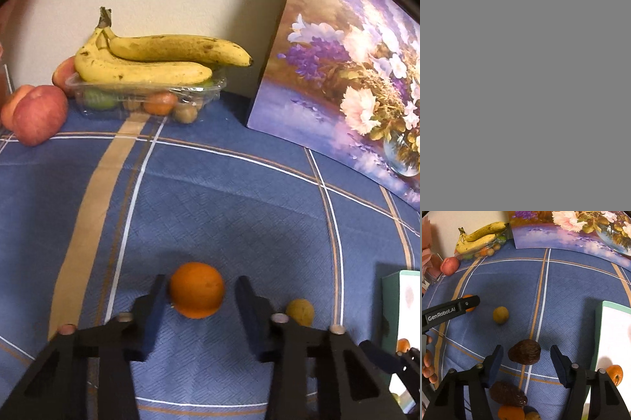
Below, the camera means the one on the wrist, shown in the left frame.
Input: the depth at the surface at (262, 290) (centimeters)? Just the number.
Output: 13.7
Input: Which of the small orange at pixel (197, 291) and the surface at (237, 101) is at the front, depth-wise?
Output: small orange at pixel (197, 291)
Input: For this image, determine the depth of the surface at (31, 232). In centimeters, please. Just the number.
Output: 11.5
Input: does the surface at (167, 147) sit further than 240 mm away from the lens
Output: no
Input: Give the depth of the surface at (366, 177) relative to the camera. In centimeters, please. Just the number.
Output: 27.1
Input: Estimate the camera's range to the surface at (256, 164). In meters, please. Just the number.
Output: 0.202
